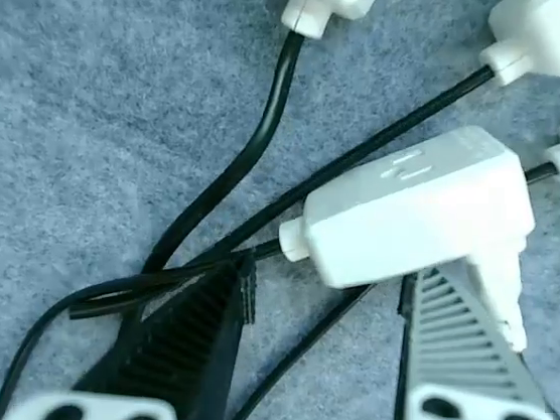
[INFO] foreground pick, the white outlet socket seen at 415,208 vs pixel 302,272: The white outlet socket seen at 415,208.
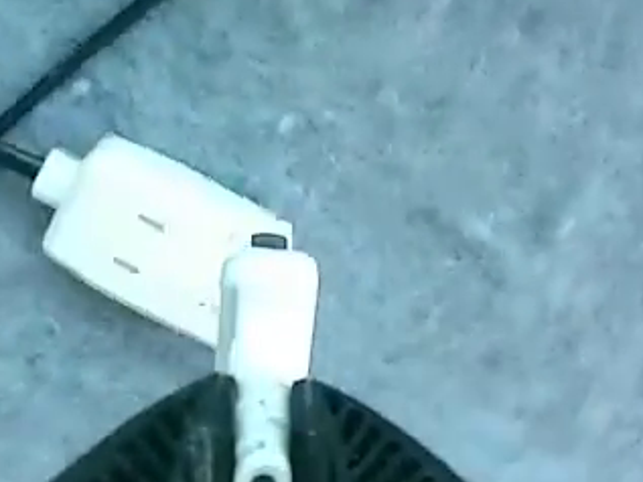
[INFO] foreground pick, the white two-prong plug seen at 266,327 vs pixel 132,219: The white two-prong plug seen at 266,327.
